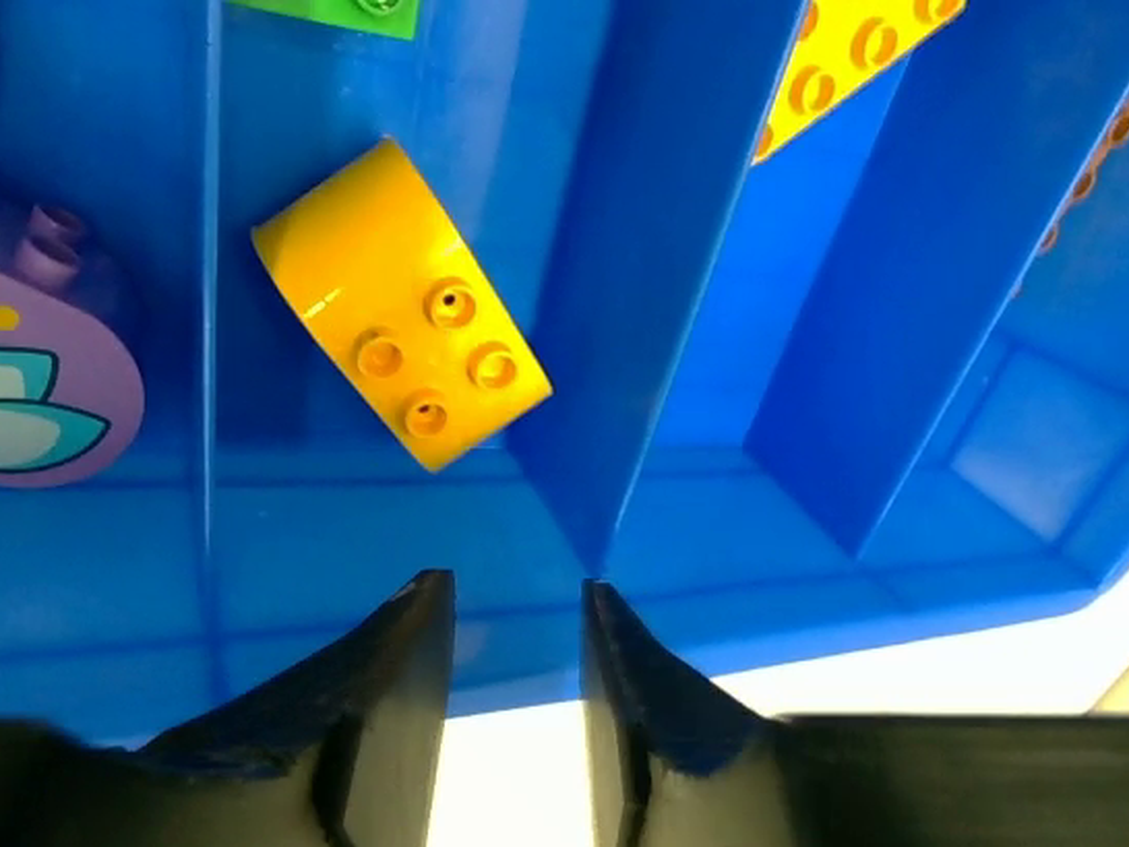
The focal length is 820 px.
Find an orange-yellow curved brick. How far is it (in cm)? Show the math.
Pixel: (367, 257)
Endpoints: (318, 186), (487, 436)
Apparent span = sqrt((487 - 318)**2 + (436 - 186)**2) = 302 px
Actual span ~ 5.6 cm
Depth = focal length * actual span / apparent span = 820 * 5.6 / 302 = 15.2 cm
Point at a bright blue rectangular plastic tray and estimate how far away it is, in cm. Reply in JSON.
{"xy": [813, 438], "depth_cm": 23.1}
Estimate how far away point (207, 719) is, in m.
0.08
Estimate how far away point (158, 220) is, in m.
0.15
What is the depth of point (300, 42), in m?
0.15
